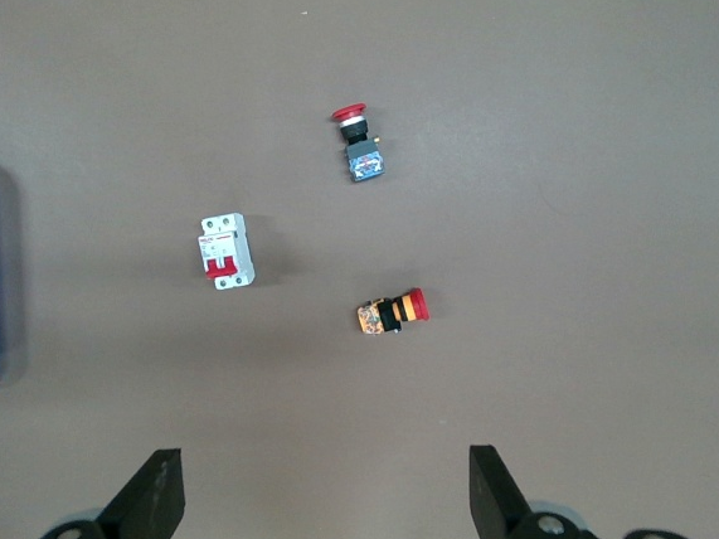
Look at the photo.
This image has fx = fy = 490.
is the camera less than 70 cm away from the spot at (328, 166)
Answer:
yep
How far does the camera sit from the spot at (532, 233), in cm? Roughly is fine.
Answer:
I'd estimate 56 cm.
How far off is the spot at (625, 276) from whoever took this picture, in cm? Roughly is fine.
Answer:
The spot at (625, 276) sits about 57 cm away.
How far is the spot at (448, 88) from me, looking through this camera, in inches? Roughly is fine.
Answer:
21 in or so.
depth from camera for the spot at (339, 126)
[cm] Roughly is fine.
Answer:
About 54 cm from the camera.
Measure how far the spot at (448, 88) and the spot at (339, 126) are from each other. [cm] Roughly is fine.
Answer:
Best guess: 13 cm.
